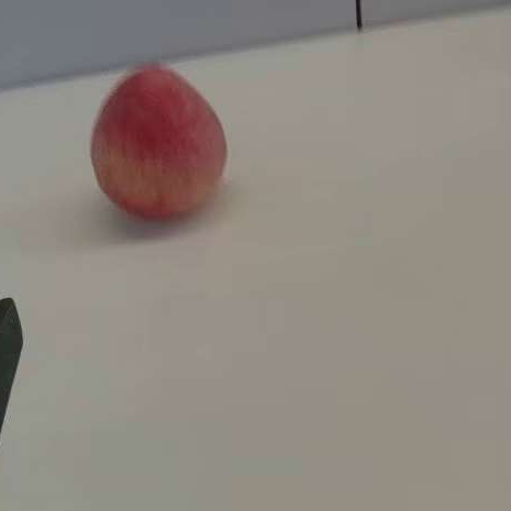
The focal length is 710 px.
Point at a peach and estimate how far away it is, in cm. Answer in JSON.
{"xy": [156, 141], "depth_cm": 36.0}
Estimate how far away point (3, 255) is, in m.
0.406
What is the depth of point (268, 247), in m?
0.366
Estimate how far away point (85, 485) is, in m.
0.265
